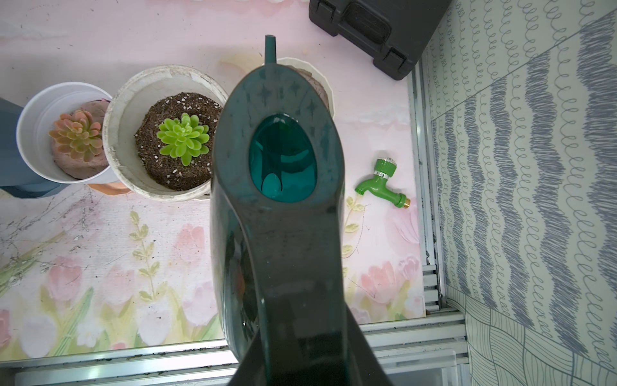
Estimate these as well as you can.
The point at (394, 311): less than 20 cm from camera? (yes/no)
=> no
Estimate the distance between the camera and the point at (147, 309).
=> 39.4 cm
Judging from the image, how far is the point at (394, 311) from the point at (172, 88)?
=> 53.1 cm
